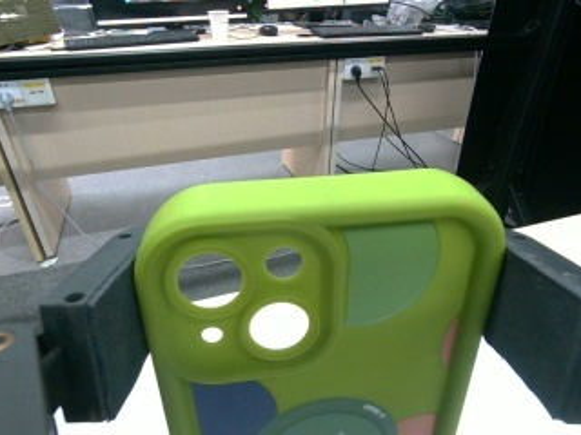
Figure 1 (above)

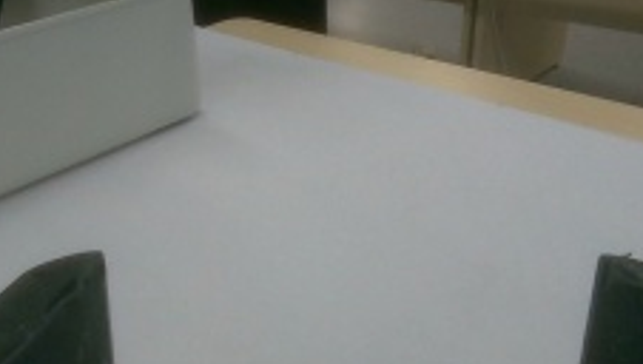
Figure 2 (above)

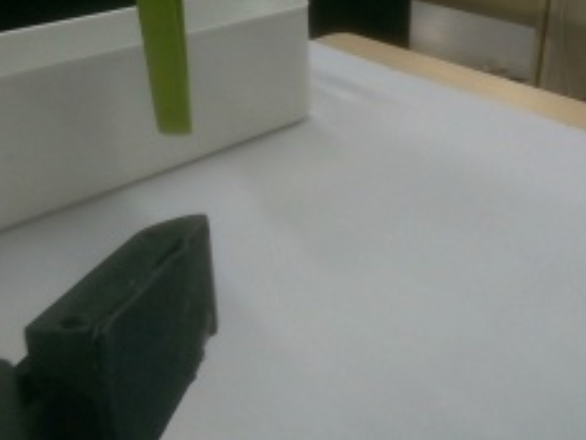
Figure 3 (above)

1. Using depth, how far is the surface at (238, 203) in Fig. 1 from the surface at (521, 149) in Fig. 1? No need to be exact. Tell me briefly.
Roughly 59 inches.
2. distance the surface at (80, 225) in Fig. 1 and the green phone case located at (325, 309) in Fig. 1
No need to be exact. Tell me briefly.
It's about 78 inches.
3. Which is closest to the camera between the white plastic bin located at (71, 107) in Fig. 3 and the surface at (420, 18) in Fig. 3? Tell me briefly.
The white plastic bin located at (71, 107) in Fig. 3 is the nearer one.
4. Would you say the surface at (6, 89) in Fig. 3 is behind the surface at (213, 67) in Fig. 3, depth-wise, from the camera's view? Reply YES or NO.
NO
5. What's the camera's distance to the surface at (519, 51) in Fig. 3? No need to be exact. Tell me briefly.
80 inches, roughly.
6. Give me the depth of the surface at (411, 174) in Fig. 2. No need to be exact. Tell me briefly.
Approximately 15 inches.
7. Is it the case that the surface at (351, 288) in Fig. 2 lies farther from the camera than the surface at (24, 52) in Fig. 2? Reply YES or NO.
NO
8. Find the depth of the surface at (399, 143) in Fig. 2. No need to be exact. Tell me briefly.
It's 16 inches away.
